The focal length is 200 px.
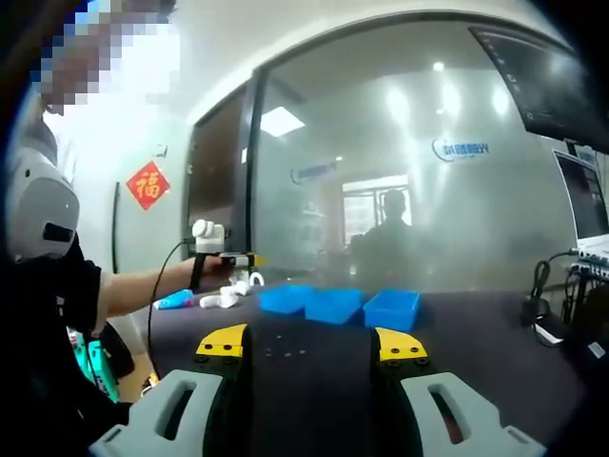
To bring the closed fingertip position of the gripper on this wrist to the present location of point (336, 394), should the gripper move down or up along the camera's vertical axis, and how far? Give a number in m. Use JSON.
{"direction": "down", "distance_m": 0.152}

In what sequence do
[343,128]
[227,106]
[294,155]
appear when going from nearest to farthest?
1. [343,128]
2. [294,155]
3. [227,106]

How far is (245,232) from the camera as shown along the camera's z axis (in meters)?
1.032

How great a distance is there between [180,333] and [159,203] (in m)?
1.536

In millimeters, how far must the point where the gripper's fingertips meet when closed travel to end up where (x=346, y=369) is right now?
204

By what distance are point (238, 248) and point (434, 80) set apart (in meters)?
1.311

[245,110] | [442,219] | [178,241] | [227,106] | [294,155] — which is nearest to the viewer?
[442,219]

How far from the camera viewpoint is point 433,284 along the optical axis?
62.2 cm

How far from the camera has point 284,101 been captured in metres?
0.977

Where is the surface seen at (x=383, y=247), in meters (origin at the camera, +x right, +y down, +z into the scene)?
(0.254, 0.049, 0.723)

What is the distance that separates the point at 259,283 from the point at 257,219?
339 mm

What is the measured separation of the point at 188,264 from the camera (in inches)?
14.27

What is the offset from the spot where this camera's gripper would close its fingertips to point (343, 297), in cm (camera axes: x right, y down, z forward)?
(7.5, 14.0, 46.7)

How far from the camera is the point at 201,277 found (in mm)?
372

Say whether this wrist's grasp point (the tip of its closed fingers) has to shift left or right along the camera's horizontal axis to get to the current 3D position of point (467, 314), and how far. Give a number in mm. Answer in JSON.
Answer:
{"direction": "right", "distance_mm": 371}

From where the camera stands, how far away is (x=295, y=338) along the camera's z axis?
382mm

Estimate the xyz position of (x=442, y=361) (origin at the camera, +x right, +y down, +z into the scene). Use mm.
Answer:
(202, 201, 223)

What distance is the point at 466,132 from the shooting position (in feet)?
1.768

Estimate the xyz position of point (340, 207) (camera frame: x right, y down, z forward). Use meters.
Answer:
(0.103, -0.110, 0.812)

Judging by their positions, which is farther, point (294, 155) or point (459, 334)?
point (294, 155)

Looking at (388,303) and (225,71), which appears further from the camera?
(225,71)

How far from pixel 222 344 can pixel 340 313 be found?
41.2 cm

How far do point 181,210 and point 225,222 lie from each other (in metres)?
0.641

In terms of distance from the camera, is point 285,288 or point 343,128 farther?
point 343,128

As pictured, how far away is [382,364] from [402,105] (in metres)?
0.909

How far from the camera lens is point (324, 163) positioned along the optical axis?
33.42 inches

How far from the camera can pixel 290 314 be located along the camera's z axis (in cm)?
52.9
